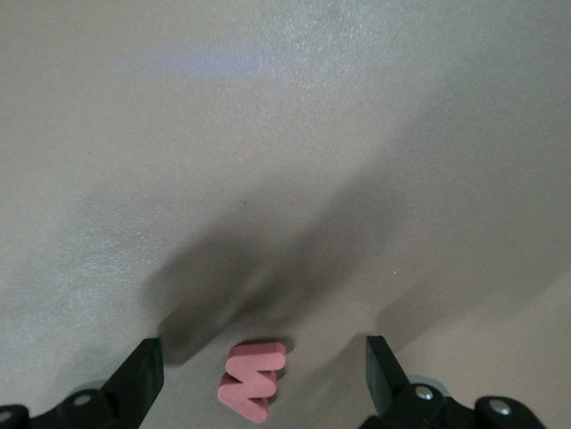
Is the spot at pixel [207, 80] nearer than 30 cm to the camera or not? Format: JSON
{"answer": true}

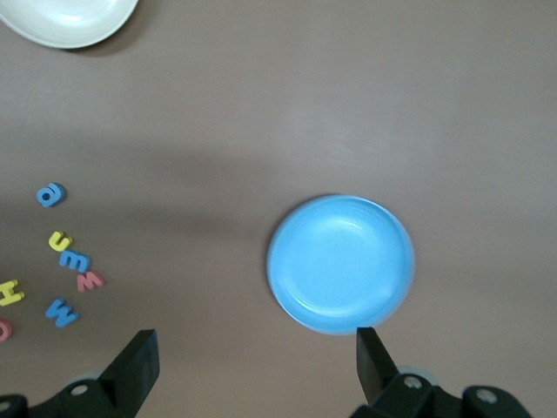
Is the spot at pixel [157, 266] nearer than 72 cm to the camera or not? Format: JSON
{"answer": true}

